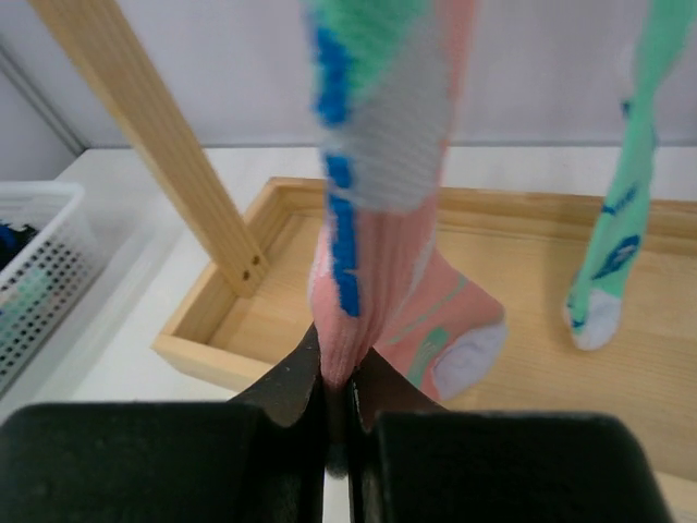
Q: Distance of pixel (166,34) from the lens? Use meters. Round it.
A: Close to 0.60 meters.
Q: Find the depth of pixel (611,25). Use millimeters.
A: 411 millimeters from the camera.
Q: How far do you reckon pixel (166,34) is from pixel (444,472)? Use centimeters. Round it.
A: Straight line: 72 centimeters.
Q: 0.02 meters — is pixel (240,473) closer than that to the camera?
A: no
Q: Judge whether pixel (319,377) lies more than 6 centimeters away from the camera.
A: yes
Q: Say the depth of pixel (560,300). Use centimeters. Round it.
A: Roughly 36 centimeters from the viewpoint.
